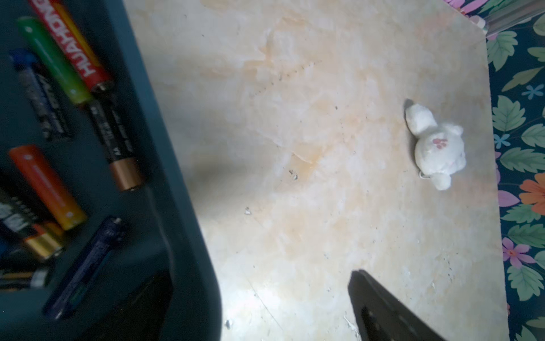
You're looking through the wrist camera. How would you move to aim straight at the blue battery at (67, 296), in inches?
4.0 inches left; 0.4 inches down

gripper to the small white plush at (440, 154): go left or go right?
Right

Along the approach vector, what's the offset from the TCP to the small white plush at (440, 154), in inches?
Roughly 6.2 inches

